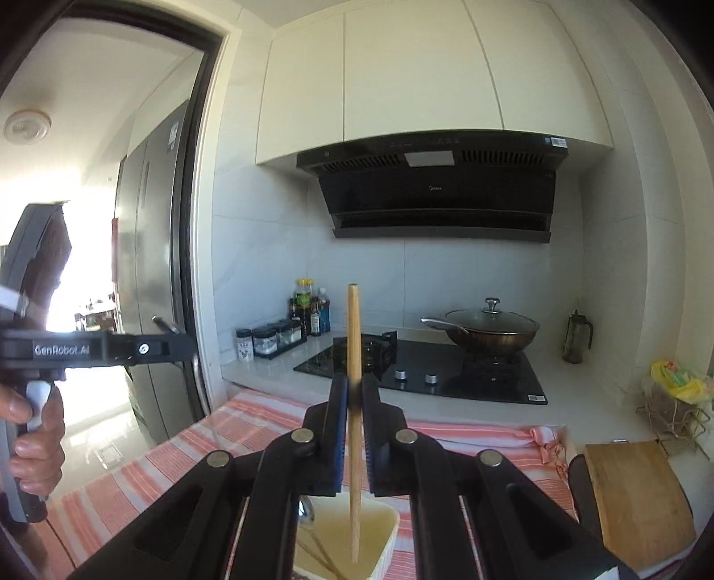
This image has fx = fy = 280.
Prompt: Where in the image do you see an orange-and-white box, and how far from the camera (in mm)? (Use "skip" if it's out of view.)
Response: skip

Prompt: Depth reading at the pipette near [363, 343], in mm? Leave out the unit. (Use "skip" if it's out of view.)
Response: skip

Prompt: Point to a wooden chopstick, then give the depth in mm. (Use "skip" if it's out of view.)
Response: [354, 339], 134 millimetres

